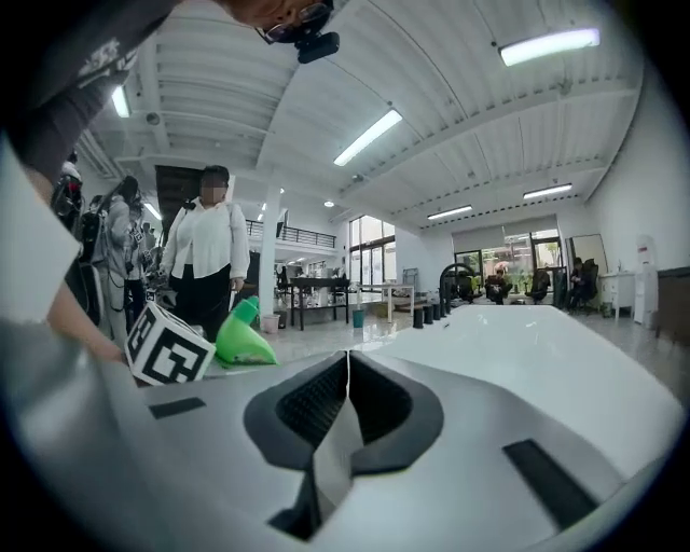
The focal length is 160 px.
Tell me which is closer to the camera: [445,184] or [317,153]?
[317,153]

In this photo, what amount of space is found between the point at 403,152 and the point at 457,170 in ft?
4.134

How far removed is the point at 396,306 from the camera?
4508mm

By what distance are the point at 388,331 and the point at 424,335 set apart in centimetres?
214.6

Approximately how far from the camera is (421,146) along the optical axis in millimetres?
2027

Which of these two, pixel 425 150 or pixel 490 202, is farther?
pixel 490 202

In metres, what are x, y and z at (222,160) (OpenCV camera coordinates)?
(-2.118, -1.933, 2.051)

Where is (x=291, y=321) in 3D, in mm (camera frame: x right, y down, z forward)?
(-1034, 913, 2909)

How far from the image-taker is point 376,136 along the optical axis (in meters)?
1.715

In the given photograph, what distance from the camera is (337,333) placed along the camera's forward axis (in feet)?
8.135

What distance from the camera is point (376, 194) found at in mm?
3736

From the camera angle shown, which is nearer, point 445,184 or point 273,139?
point 273,139

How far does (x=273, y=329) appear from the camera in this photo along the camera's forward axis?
236.7 centimetres

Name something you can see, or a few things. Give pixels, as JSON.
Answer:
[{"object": "bottle", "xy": [245, 339]}]

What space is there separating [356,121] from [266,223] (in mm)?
2123

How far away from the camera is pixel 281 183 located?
2.785 metres

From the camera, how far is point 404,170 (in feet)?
9.160

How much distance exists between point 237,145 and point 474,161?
4.123 metres
